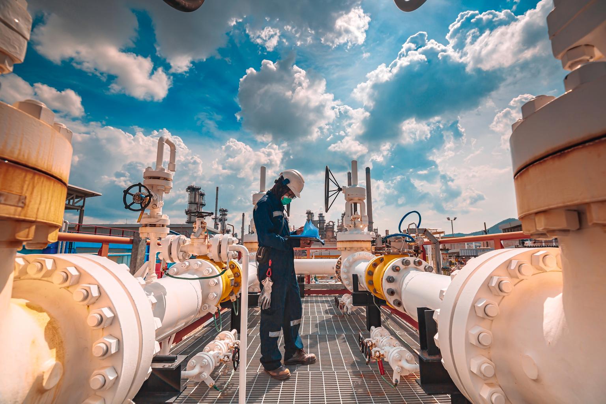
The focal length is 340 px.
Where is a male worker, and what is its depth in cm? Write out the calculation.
Location: (280, 277)
Edge pixels: (280, 173), (282, 378)
Apparent span = sqrt((282 - 280)^2 + (378 - 173)^2) = 205 px
Real span: about 173.0 cm
Distance = focal length * real span / apparent span = 340 * 173.0 / 205 = 286.9 cm
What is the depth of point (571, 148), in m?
1.039
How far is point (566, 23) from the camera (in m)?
1.122
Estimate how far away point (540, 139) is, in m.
1.102
